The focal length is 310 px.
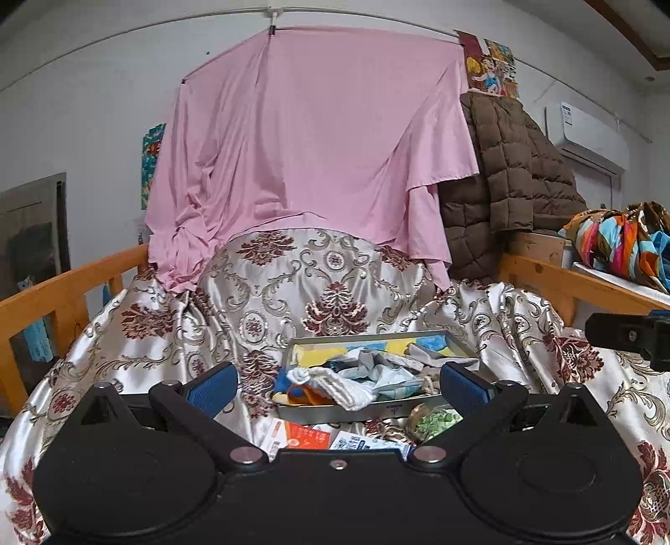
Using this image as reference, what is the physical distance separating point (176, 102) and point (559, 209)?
1511 millimetres

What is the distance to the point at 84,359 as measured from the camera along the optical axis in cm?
37.7

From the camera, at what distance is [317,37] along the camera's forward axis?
3.479 ft

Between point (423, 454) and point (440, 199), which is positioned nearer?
point (423, 454)

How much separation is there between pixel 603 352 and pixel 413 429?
363mm

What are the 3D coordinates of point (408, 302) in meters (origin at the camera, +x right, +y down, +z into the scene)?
(0.184, 0.034, 0.816)

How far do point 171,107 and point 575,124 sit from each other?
204.7cm

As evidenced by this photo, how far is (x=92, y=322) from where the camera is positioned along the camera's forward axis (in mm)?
491

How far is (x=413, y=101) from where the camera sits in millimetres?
1153

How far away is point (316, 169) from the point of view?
3.806 ft

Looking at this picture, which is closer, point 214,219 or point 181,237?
point 181,237

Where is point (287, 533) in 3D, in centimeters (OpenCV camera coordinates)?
(-0.8, 3.9, 3.9)

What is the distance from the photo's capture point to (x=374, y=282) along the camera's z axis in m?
0.811

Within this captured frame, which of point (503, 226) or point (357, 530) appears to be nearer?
point (357, 530)

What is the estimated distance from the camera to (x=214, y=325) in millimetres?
631

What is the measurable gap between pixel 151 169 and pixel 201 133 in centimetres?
27.1

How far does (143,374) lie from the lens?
38.2cm

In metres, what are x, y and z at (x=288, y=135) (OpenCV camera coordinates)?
(-0.198, -0.599, 1.111)

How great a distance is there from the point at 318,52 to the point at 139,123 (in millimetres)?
850

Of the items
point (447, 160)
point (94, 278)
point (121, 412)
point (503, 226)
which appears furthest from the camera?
point (447, 160)

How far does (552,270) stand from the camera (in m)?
0.666

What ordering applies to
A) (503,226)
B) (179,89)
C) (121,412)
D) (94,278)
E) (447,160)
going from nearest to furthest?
(121,412)
(94,278)
(503,226)
(447,160)
(179,89)

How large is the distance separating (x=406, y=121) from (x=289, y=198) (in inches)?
23.65
